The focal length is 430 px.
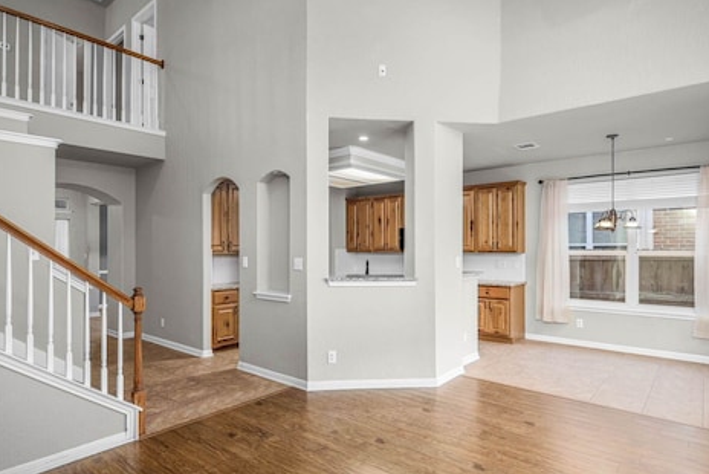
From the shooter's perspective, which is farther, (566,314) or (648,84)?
(566,314)

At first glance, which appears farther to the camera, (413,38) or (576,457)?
(413,38)

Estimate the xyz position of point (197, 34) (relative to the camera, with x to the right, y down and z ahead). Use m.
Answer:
(-2.01, -2.59, 5.51)

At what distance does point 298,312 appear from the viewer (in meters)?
4.28

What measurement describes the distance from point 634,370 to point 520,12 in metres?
4.07

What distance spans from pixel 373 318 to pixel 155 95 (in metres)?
4.47

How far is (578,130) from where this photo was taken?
183 inches

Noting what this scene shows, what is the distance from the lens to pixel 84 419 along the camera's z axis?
2.83 meters

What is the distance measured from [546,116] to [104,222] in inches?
332

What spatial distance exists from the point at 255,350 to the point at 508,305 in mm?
3637

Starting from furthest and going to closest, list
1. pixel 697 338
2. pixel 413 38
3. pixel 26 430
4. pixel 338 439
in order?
pixel 697 338 > pixel 413 38 > pixel 338 439 > pixel 26 430

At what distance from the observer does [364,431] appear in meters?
3.25

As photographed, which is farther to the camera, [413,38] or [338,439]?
[413,38]

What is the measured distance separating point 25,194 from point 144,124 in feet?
9.43

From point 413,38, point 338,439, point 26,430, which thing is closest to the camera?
point 26,430

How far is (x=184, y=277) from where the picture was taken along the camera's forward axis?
18.7ft

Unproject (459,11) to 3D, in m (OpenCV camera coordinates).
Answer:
(1.05, -2.25, 4.28)

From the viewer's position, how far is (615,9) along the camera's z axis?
145 inches

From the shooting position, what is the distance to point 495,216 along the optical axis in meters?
6.61

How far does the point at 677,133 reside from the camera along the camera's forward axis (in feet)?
15.7

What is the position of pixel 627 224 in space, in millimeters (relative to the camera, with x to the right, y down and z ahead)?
(3478, -163, 5424)

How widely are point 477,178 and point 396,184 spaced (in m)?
1.50

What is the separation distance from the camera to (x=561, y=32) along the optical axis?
3.95m
